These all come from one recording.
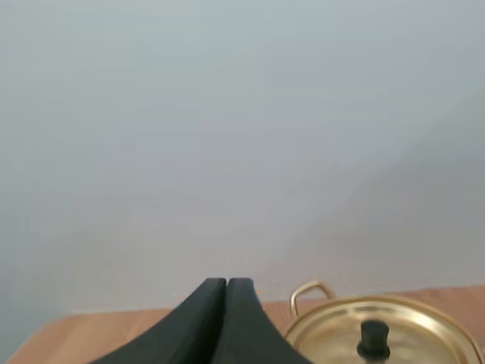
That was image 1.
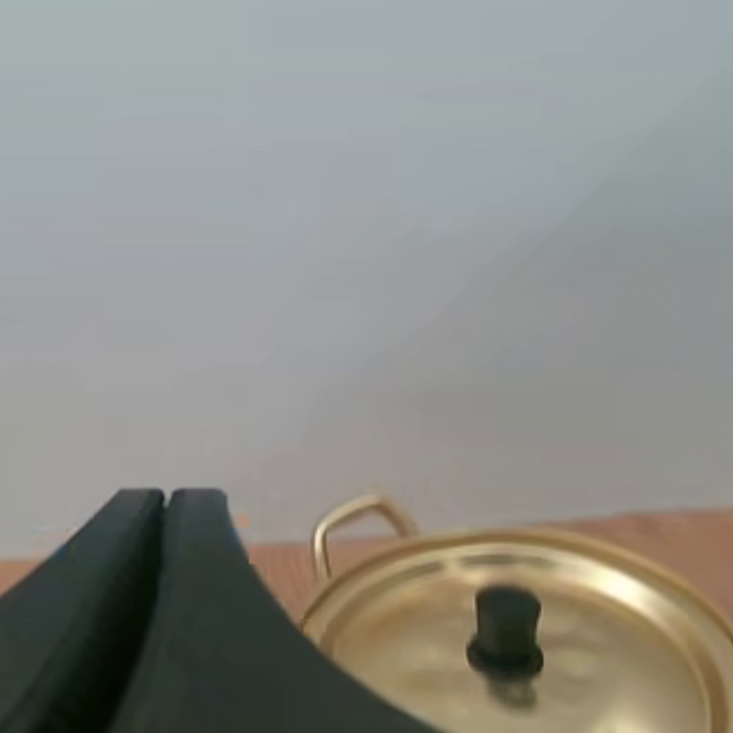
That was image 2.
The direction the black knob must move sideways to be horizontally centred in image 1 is left.
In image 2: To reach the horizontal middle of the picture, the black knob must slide left.
